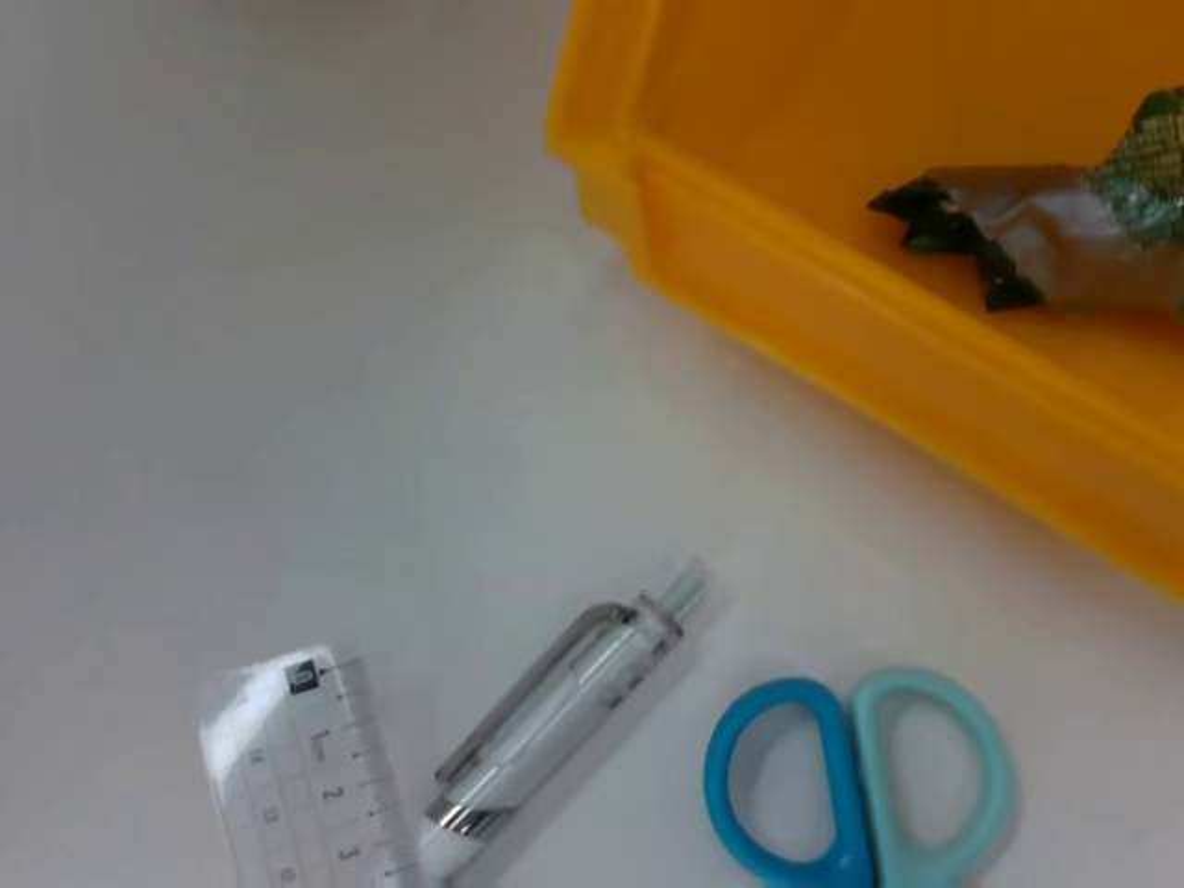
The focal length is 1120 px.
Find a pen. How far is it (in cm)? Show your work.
Pixel: (557, 711)
Endpoints: (418, 848), (694, 564)
Size in the image = √((694 - 418)² + (848 - 564)²) = 396 px
Physical size ≈ 6.9 cm
Depth = focal length · physical size / size in the image = 1120 · 6.9 / 396 = 19.5 cm
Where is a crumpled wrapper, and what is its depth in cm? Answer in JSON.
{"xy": [1046, 222], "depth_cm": 20.6}
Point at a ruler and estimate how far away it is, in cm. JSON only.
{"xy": [306, 779], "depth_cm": 19.6}
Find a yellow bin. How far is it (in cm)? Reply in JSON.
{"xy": [888, 354], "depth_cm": 17.2}
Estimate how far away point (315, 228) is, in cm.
23.1
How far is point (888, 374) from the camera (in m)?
0.178
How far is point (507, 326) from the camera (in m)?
0.224
